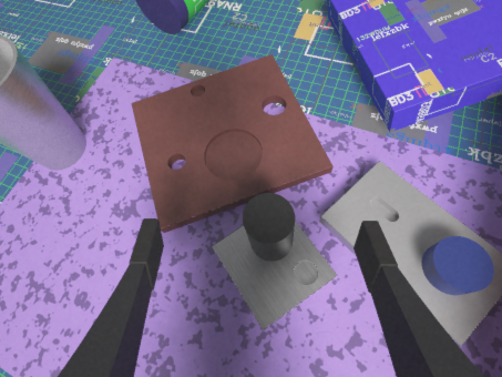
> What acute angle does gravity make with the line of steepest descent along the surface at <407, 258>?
90°.
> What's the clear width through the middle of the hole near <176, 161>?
0.016 meters.
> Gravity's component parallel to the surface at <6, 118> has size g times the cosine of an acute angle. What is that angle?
5°.
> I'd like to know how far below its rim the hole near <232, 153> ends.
0.005 meters.
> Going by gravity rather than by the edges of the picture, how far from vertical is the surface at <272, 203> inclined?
90°.
